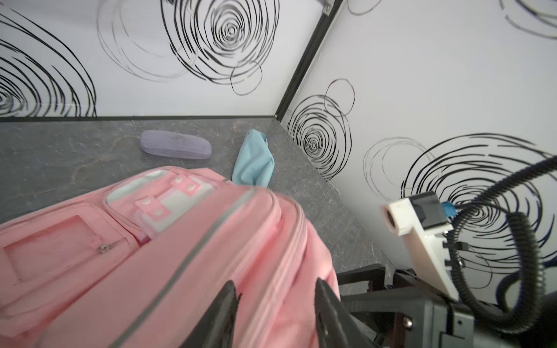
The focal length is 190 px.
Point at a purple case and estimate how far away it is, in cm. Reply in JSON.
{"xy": [161, 143], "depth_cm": 45.5}
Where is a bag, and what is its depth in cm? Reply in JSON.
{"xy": [119, 264], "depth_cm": 25.0}
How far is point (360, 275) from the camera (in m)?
0.224
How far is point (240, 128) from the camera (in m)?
0.684
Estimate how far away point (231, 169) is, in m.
0.545
